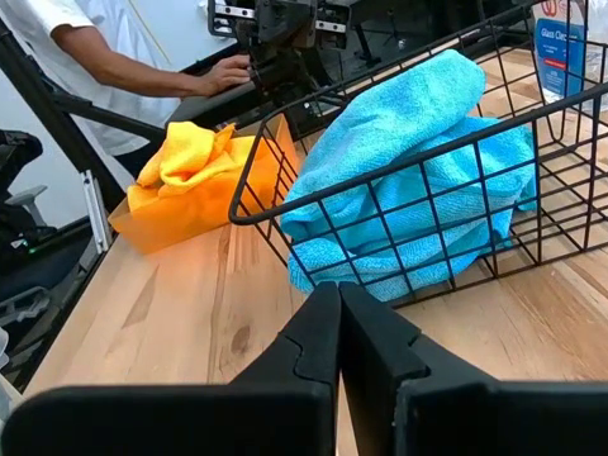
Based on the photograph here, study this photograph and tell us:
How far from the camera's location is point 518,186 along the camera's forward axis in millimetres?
266

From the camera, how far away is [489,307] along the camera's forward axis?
273 millimetres

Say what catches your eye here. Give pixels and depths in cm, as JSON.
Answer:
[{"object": "orange tray", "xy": [175, 218], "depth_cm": 55.4}]

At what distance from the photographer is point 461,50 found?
28.09 inches

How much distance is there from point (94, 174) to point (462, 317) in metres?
0.680

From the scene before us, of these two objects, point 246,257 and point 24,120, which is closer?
point 246,257

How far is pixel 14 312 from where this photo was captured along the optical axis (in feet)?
5.683

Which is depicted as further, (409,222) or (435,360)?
(409,222)

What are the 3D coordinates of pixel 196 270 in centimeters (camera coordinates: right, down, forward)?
(-12.5, 5.0, 48.3)

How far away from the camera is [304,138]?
0.716m

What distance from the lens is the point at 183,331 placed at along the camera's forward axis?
393mm

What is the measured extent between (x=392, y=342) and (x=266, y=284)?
1.098 feet

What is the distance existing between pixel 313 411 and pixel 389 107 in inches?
12.02

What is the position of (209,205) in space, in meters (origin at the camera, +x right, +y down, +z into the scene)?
(-0.123, -0.029, 0.540)

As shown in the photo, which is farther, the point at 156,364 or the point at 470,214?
the point at 156,364

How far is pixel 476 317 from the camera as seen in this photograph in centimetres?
27.0

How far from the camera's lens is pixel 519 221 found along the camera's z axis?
0.327m

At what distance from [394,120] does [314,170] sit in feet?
0.229
